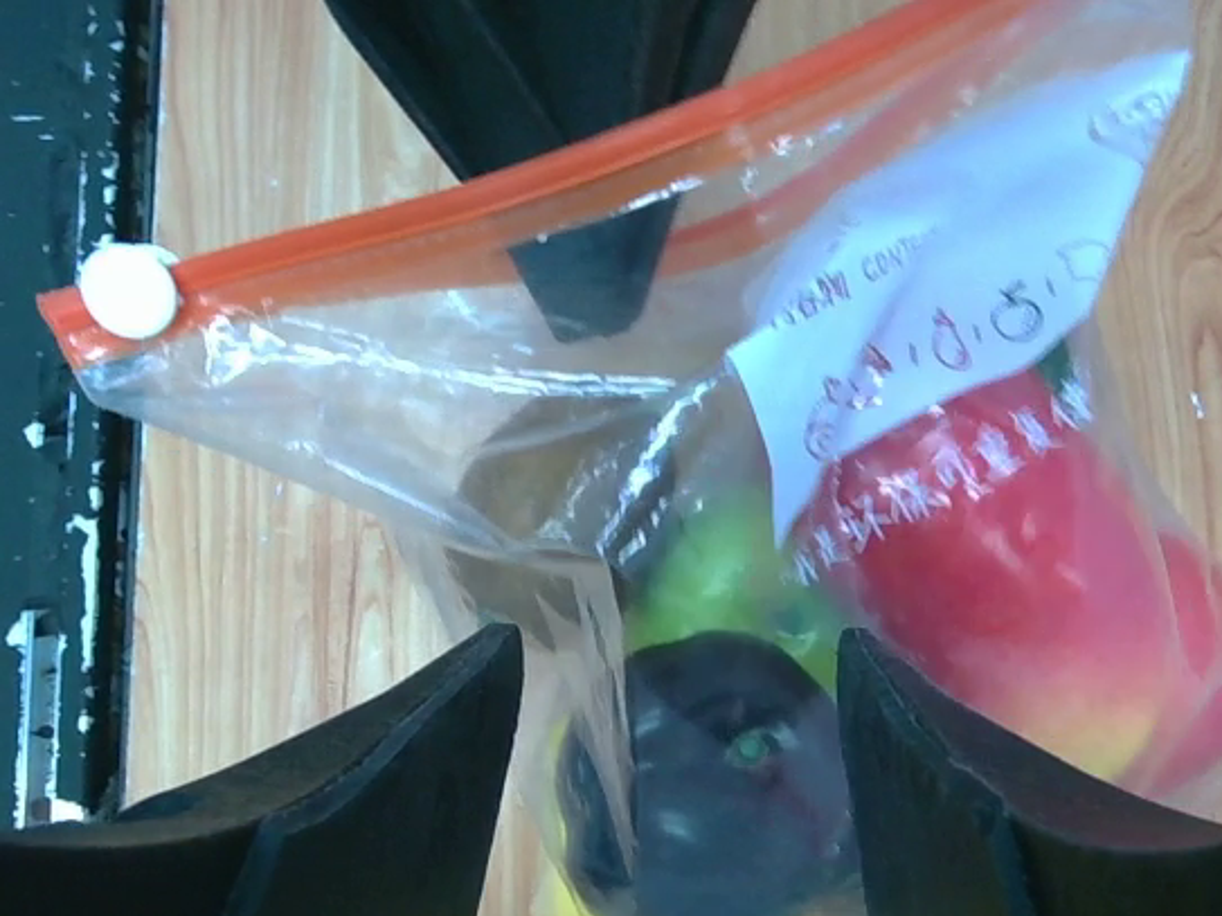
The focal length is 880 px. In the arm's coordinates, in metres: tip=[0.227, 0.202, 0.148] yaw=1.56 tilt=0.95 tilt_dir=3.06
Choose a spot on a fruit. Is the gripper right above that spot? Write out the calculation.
Fruit: pixel (732, 777)
Where the gripper would land: (672, 646)
Error right in the image ≈ 0.010 m
Error up in the image ≈ -0.024 m
Image right, in the arm's axes = (cos(yaw), sin(yaw)) = (cos(1.56), sin(1.56)) = (0.011, 1.000)
Image up, in the arm's axes = (-sin(yaw), cos(yaw)) = (-1.000, 0.011)
Move = error right * image right + error up * image up = 0.010 * (0.011, 1.000) + (-0.024) * (-1.000, 0.011) = (0.024, 0.010) m
New position = tip + move = (0.227, 0.202) + (0.024, 0.010) = (0.251, 0.212) m
Length of the move = sqrt(0.024^2 + 0.010^2) = 0.026 m
Lined up (within 0.02 m)? 0.026 >= 0.02, so no
